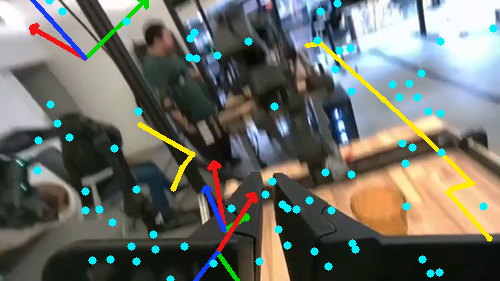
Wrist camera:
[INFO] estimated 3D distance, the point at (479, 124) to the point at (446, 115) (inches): 10.2
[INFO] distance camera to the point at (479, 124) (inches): 77.1
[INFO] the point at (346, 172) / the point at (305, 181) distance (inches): 4.9
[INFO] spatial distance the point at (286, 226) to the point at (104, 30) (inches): 27.2
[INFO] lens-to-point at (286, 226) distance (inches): 3.4
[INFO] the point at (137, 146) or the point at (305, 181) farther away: point at (137, 146)
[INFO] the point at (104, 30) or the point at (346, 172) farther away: point at (346, 172)
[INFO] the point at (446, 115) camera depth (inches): 86.5
